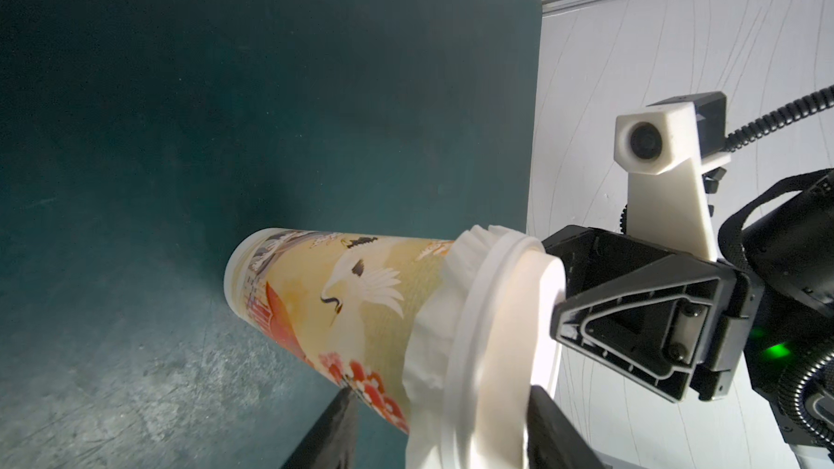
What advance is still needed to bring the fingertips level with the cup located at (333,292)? I'd say 40 mm.
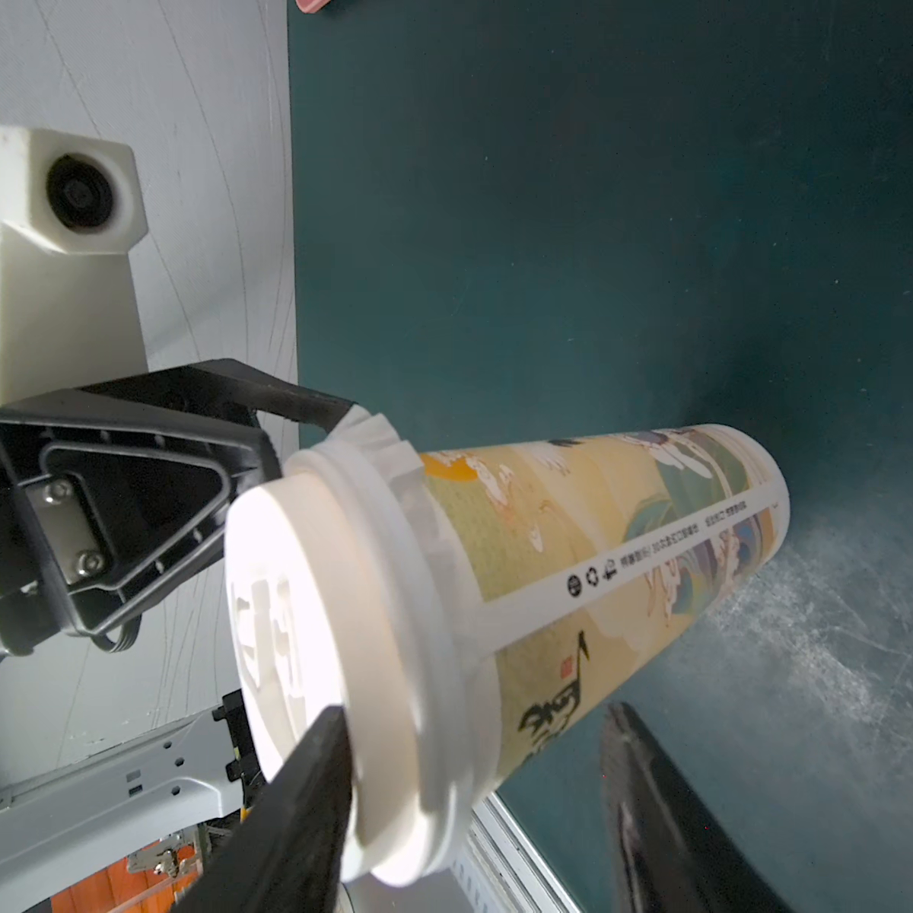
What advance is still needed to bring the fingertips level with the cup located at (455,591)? I'd say 10 mm.
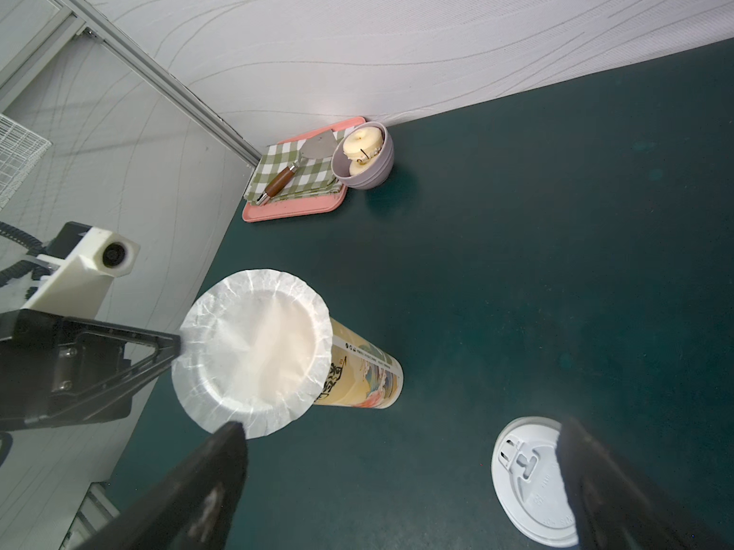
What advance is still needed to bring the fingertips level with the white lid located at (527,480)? I'd say 114 mm.
